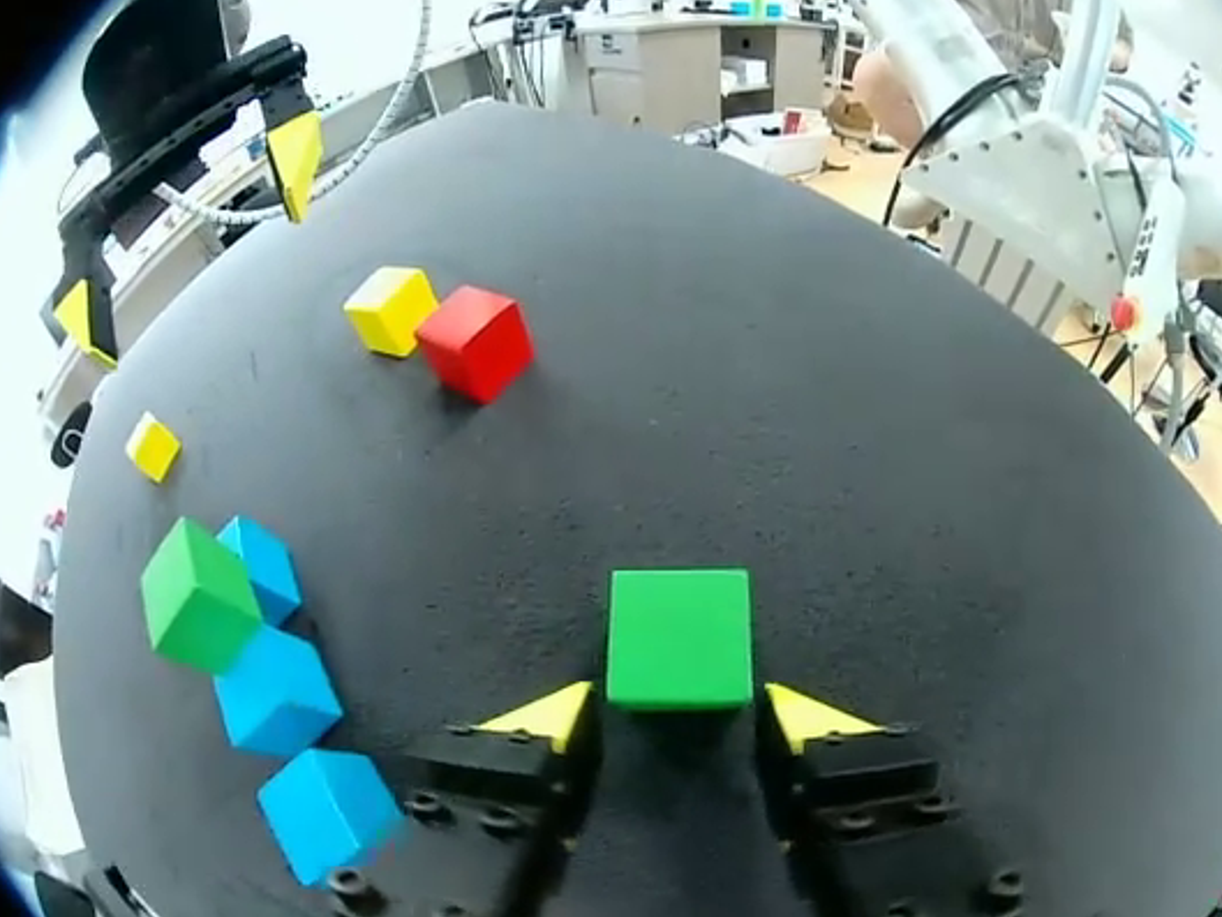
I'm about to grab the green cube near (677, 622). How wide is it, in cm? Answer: 3.1 cm
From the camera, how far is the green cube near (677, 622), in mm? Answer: 105 mm
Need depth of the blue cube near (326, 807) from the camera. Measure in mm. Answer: 82 mm
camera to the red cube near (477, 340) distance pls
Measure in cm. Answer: 15.3 cm
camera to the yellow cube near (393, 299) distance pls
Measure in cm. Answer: 17.0 cm
